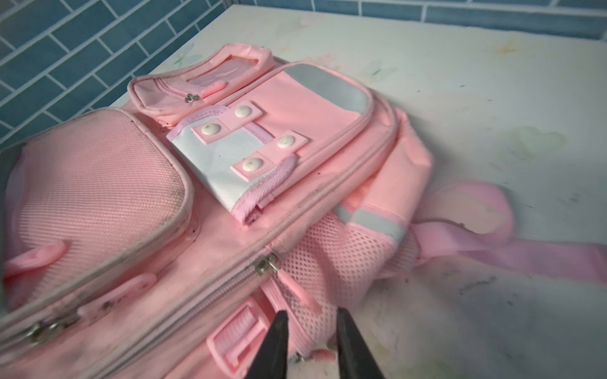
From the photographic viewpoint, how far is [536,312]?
14.7cm

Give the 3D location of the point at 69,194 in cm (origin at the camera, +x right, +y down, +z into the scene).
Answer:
(-17.9, -0.3, 15.9)

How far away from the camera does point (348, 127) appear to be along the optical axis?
0.179m

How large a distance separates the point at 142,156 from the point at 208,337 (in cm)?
14.7

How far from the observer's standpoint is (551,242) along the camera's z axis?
163mm

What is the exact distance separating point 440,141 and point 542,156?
0.270 feet

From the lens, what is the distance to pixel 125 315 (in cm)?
11.2

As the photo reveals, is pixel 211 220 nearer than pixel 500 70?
Yes

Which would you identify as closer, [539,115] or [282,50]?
[539,115]

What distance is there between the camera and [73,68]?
478 mm

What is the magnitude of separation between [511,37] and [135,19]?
74.8 cm

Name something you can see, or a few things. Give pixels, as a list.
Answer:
- small pocket [204, 81]
- mesh pocket [335, 262]

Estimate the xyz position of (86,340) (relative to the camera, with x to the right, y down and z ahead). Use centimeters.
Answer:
(-11.3, 6.7, 10.8)

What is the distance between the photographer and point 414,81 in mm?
279

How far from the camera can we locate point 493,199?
0.617 feet

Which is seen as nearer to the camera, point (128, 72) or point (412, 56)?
point (412, 56)

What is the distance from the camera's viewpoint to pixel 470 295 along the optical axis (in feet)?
0.529

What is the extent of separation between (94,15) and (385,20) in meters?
0.616
